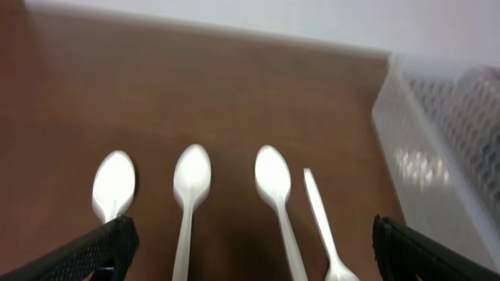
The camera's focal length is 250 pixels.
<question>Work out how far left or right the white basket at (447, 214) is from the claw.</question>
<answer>15.7cm to the right</answer>
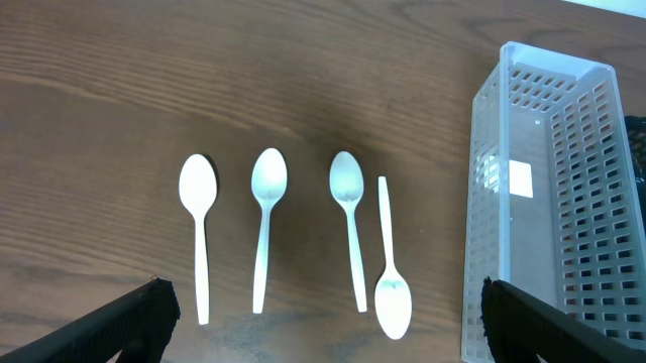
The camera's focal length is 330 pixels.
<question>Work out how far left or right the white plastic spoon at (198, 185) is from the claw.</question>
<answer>13.2cm to the left</answer>
